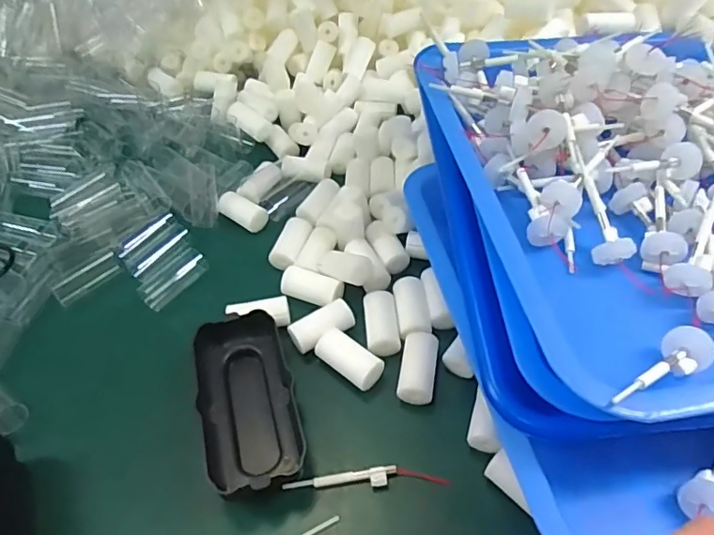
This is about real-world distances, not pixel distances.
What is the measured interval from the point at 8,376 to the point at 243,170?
0.24m

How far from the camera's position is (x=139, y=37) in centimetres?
57.6

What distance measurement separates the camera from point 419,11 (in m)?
0.53

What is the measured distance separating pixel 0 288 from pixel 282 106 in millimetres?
276

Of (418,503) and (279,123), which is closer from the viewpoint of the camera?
(418,503)

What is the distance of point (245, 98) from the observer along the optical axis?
0.50 meters

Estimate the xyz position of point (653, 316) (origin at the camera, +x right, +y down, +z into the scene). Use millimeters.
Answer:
(145, 24, 264)

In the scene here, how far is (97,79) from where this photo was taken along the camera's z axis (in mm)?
554

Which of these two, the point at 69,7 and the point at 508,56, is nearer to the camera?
the point at 508,56

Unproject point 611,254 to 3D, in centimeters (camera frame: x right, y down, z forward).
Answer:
(13.3, -0.7, 28.2)

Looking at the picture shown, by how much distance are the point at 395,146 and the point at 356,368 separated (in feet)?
0.67

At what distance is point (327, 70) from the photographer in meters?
0.55

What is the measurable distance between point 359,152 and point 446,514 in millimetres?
303

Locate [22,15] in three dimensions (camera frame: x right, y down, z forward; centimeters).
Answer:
(-35.3, -26.6, 57.0)

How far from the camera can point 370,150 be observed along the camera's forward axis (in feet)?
1.54

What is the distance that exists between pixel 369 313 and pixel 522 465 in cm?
14.3

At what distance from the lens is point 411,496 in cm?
28.4

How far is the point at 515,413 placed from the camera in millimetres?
251

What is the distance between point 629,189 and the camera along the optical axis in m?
0.31

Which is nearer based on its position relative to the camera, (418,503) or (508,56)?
(418,503)

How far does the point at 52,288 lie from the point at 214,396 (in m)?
0.17

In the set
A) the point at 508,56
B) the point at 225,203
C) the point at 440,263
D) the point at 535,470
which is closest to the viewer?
the point at 535,470

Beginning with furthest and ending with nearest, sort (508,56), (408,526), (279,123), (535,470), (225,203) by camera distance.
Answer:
(279,123) > (225,203) > (508,56) > (408,526) > (535,470)
